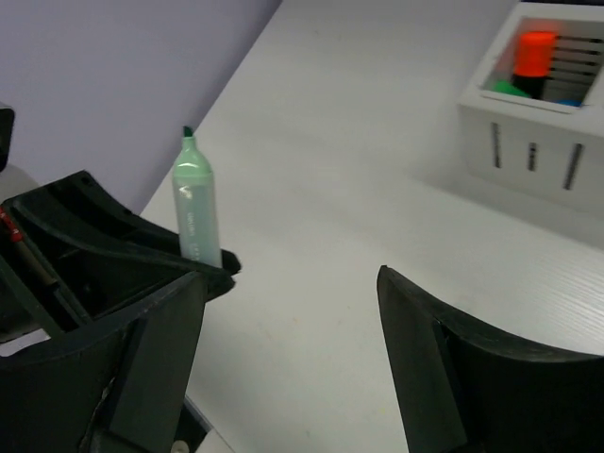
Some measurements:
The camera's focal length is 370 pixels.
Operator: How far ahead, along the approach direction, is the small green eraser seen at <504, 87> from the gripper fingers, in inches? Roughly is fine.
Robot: approx. 8in
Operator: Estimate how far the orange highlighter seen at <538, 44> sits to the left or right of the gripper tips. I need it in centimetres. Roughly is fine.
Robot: right 20cm
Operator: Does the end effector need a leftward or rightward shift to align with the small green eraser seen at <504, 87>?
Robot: right
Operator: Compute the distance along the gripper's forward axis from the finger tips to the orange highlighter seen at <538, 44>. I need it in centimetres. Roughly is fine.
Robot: approx. 23cm
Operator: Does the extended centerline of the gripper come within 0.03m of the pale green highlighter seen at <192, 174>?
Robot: no
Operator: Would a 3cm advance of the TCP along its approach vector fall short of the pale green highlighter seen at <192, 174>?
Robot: yes
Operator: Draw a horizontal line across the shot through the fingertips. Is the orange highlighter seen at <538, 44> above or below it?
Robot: above
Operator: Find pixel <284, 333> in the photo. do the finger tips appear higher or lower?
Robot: higher
